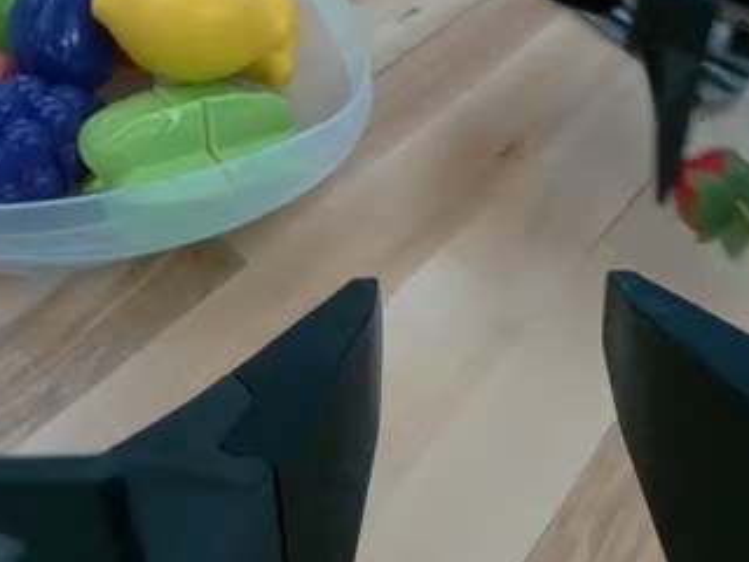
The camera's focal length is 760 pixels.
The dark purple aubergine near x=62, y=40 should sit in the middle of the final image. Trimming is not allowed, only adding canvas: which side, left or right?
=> left
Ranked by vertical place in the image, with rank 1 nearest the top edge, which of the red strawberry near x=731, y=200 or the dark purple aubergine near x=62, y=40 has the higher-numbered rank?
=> the red strawberry
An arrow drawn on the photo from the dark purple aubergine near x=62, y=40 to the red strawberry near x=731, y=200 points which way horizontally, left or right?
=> right
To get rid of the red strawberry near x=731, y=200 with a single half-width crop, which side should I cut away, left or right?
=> right
